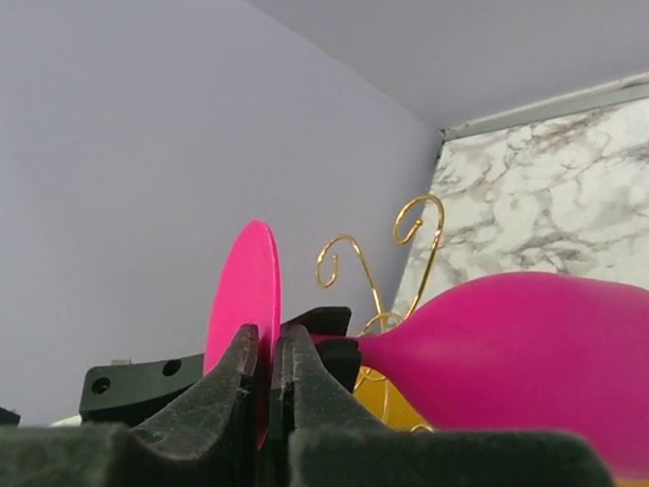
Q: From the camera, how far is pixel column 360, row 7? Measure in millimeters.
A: 763 mm
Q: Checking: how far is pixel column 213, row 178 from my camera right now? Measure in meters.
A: 0.783 m
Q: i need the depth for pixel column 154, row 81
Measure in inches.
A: 29.1 in
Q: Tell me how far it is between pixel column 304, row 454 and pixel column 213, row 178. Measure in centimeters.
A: 77.6 cm
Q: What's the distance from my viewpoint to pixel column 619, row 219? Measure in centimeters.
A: 65.2 cm
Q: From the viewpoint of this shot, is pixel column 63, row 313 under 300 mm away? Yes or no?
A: No
